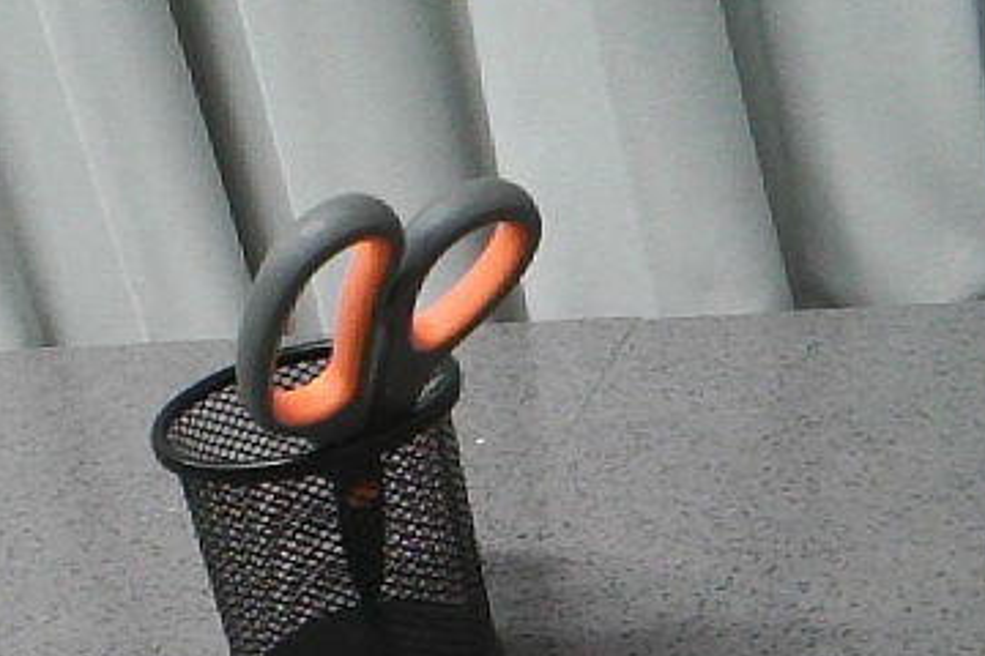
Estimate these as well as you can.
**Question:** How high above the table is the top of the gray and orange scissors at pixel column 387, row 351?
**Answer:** 16.2cm

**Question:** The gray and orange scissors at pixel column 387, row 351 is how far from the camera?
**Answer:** 32.2cm

